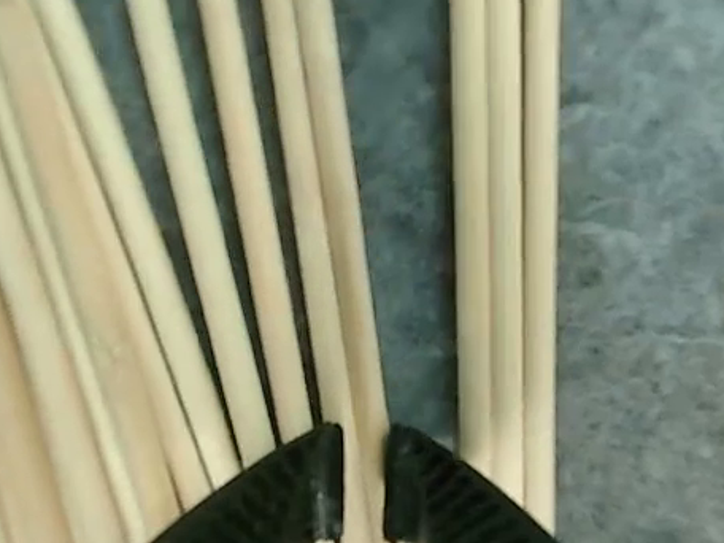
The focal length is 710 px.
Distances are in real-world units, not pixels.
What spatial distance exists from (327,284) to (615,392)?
5.4 centimetres

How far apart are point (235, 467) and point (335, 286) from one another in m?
0.034

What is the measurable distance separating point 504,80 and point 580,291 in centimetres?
3.7

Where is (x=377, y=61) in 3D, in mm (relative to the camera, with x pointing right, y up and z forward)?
(2, 33, 116)

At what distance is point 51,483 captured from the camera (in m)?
0.115

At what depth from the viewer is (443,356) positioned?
0.399 ft

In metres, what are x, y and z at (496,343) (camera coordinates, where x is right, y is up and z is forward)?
(0.023, -0.012, 0.119)

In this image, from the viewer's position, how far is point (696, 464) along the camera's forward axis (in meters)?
0.125

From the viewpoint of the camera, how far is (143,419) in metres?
0.113

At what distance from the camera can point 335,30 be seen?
0.116 metres

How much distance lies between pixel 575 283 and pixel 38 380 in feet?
0.287

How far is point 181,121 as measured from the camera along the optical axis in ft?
0.373

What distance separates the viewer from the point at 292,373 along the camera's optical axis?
120 millimetres

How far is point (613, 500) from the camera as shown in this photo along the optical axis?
0.125m

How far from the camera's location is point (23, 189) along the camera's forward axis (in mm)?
107

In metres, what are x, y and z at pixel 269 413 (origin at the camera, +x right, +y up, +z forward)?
(-0.016, -0.024, 0.122)

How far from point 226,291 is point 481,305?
0.138 ft

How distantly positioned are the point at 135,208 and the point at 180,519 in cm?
4.8
